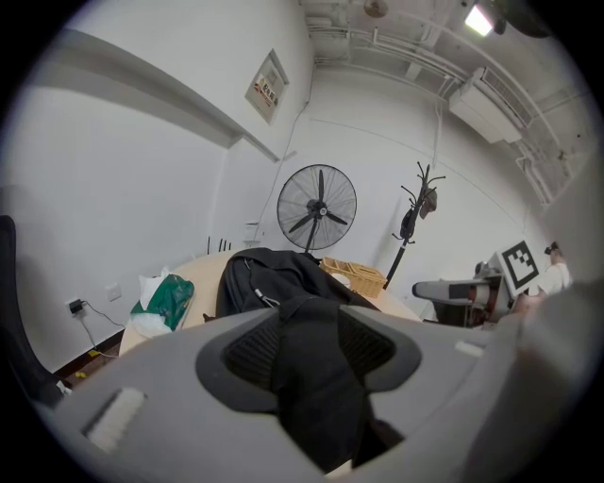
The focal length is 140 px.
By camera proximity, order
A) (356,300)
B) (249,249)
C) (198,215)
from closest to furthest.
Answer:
(356,300)
(249,249)
(198,215)

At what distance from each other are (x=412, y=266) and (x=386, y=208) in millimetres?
816

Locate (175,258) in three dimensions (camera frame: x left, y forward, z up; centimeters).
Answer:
(93.8, 81.5, -13.1)

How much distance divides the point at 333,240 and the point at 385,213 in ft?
2.392

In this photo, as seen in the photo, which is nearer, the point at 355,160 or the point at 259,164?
the point at 259,164

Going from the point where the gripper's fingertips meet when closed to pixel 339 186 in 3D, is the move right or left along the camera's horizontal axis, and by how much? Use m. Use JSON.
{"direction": "right", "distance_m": 0.301}

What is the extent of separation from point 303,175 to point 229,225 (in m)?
0.794

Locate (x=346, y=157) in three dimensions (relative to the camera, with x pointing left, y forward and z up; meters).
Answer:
(-0.488, 1.478, 0.965)

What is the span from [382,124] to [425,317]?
105.77 inches

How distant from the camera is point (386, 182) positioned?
145.4cm

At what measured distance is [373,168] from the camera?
1.451 meters

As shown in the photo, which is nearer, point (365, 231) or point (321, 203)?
point (321, 203)

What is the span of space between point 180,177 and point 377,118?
83.16 inches

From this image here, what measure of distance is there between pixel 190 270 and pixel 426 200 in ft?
5.159

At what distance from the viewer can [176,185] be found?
0.681m

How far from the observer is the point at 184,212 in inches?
31.62

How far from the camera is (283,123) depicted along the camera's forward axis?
1.257 m

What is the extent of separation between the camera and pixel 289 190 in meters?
1.089

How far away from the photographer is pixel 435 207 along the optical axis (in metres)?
0.911

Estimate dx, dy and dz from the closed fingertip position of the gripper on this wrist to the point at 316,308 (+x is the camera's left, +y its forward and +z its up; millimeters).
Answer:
(-13, 131, -69)

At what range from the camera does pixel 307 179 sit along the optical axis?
3.640 ft

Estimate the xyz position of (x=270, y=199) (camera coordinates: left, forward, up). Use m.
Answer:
(0.415, 1.657, 0.491)

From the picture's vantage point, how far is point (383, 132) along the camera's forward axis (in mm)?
1342

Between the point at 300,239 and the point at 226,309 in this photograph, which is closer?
the point at 226,309

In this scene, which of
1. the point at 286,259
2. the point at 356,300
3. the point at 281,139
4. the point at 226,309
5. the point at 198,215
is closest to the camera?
the point at 226,309

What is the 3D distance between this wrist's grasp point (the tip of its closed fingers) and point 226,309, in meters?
0.184

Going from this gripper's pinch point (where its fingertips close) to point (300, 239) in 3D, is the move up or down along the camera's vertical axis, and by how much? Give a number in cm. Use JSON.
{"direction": "up", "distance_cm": 6.2}
